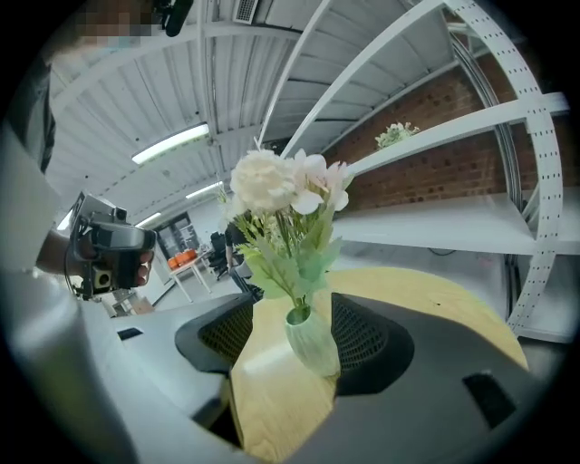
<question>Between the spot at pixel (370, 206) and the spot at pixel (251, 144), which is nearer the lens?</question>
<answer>spot at pixel (370, 206)</answer>
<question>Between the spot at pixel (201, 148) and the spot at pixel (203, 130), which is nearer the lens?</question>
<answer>spot at pixel (203, 130)</answer>
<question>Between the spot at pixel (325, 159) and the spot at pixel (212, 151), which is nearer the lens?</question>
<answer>spot at pixel (325, 159)</answer>
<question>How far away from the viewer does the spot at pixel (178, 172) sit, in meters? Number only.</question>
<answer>2.73</answer>
